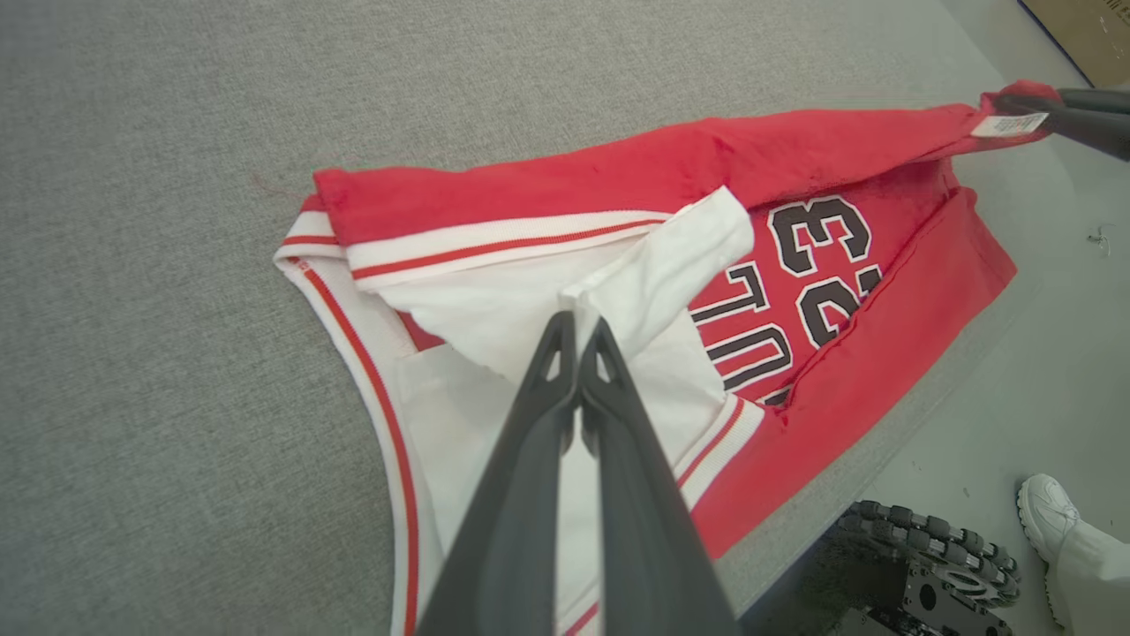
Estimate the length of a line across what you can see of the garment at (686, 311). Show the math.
True span ≈ 19.6 cm
Edges: (643, 134), (742, 535)
Span in pixels = √((742 - 643)² + (535 - 134)²) = 413 px
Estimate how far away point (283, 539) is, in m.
0.138
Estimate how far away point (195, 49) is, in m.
0.179
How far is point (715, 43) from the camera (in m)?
0.282
